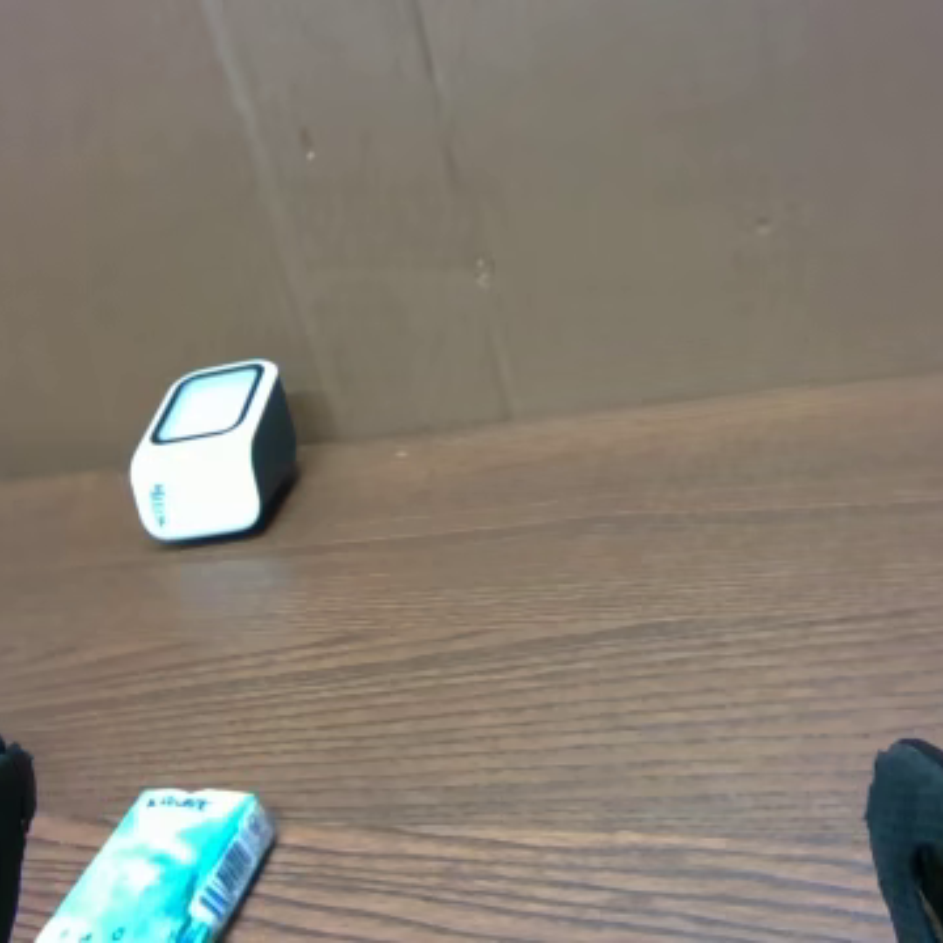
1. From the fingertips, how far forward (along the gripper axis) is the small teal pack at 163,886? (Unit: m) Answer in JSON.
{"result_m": 0.133}
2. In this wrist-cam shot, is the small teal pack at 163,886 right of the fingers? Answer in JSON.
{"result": false}
